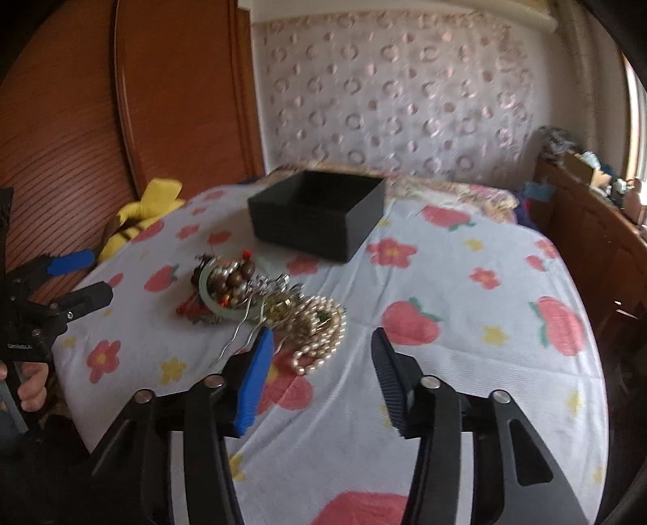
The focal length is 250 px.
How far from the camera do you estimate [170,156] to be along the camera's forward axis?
0.81 meters

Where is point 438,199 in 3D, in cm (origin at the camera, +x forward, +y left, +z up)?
(103.2, -53.7, 33.6)

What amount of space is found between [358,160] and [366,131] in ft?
0.89

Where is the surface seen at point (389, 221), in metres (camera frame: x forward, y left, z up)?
(0.324, -0.090, 0.069)

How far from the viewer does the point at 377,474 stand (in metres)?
0.10

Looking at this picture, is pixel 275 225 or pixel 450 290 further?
pixel 275 225

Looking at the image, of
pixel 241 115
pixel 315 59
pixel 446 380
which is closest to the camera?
pixel 446 380

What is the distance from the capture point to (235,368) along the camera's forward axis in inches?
3.27

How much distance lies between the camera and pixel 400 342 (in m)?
0.18

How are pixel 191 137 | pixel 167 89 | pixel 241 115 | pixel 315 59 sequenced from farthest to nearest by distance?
pixel 315 59 > pixel 241 115 > pixel 191 137 > pixel 167 89

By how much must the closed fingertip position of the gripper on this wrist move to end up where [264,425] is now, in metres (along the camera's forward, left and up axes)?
(0.004, 0.038, -0.060)

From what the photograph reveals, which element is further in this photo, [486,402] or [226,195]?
[226,195]

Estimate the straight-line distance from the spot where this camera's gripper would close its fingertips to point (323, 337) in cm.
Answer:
4.6

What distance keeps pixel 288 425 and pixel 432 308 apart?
0.486 feet

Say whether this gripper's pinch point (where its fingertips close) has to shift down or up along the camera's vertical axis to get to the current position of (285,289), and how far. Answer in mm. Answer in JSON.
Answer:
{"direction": "up", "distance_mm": 22}

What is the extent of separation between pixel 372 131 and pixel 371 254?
6.354 feet

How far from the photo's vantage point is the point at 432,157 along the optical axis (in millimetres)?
1739

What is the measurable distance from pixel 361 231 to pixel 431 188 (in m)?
1.08

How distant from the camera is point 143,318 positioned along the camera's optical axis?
21.0cm

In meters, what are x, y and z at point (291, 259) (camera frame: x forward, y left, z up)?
(0.270, 0.034, 0.014)

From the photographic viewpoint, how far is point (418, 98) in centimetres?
147.7

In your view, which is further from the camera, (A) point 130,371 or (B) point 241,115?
(B) point 241,115

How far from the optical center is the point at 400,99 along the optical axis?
154.0cm

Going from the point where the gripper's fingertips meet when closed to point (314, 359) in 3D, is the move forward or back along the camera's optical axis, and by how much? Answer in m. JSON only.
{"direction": "forward", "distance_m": 0.041}

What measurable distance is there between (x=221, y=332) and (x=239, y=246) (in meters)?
0.13

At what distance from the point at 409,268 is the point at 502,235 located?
0.18 m

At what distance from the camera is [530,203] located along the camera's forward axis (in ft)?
3.94
